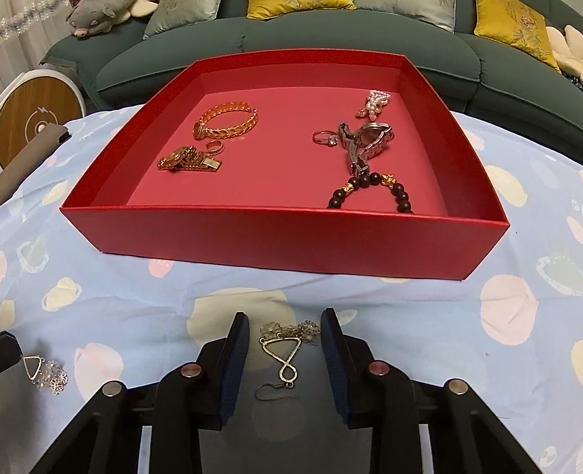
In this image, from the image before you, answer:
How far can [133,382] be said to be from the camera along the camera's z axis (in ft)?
0.355

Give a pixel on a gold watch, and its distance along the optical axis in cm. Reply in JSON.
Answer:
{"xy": [188, 161], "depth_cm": 19.6}

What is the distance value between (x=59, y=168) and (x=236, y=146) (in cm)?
25.4

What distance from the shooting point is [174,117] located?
0.238 m

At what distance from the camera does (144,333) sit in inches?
4.90

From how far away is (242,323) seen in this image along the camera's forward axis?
108 millimetres

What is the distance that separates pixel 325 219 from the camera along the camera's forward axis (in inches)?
4.02

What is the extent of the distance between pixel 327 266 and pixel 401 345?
0.053 meters

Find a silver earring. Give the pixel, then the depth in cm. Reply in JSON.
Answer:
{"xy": [283, 354], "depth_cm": 11.5}

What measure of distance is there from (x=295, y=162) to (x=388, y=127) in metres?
0.074

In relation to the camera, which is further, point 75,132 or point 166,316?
point 75,132

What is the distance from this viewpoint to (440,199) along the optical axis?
0.163m

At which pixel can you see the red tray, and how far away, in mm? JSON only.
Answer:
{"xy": [265, 237], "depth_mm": 118}

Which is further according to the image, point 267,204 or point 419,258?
point 267,204

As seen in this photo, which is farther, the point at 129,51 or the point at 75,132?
the point at 129,51

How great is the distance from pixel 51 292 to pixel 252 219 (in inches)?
7.02

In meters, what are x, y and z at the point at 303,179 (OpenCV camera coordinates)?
(0.009, -0.039, 0.184)

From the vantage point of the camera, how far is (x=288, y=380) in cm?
10.8

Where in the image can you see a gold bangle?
[227, 123]

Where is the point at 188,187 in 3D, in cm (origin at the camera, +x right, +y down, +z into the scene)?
(-7.6, -3.7, 19.0)

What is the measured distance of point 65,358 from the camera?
0.373 feet

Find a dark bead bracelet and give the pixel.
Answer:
(371, 189)

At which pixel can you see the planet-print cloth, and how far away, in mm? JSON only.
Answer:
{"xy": [437, 310], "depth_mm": 120}
